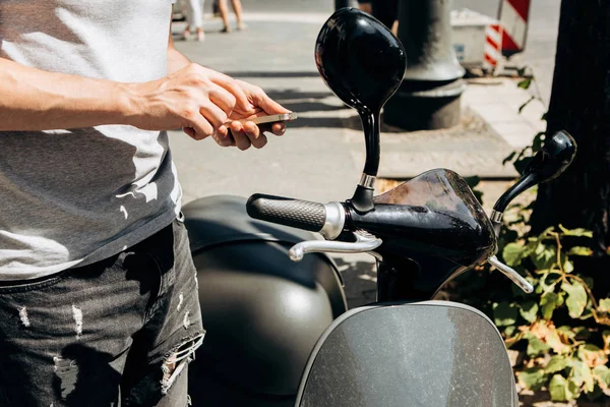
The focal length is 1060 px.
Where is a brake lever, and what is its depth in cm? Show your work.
Position in the image: (334, 246)
Edge pixels: (288, 251), (381, 241)
Size in pixels = √((381 - 288)² + (251 - 241)²) = 94 px
Actual size ≈ 13.5 cm
Distance = focal length · actual size / size in pixels = 1060 · 13.5 / 94 = 152.2 cm
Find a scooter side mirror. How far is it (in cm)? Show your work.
Position in the image: (362, 79)
Edge pixels: (352, 8), (372, 208)
Size in pixels = √((372 - 352)² + (208 - 8)²) = 201 px
Actual size ≈ 28.4 cm
Distance = focal length · actual size / size in pixels = 1060 · 28.4 / 201 = 149.8 cm
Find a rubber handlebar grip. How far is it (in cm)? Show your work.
Position in the image: (288, 212)
Edge pixels: (246, 204), (325, 219)
Size in pixels = √((325 - 246)² + (219 - 204)²) = 80 px
Actual size ≈ 11.6 cm
Distance = focal length · actual size / size in pixels = 1060 · 11.6 / 80 = 153.7 cm
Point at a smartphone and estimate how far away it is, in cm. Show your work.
Position in the image: (269, 118)
Edge pixels: (225, 123), (296, 116)
Size in pixels = √((296 - 225)² + (123 - 116)²) = 71 px
Actual size ≈ 10.8 cm
Distance = focal length · actual size / size in pixels = 1060 · 10.8 / 71 = 161.2 cm
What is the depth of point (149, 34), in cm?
172.2
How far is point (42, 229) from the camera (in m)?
1.627
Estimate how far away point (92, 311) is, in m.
1.681
